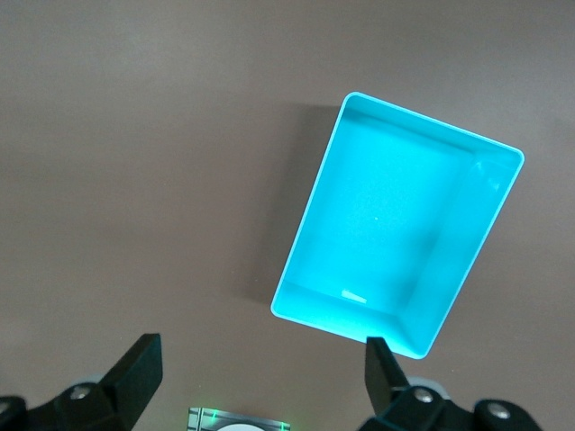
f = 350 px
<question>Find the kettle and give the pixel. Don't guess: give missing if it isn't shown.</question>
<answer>missing</answer>
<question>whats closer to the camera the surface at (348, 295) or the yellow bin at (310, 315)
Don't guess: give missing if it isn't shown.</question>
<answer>missing</answer>
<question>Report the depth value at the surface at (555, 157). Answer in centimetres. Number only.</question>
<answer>52.6</answer>
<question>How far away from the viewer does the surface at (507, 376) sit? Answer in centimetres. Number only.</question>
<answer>62.4</answer>
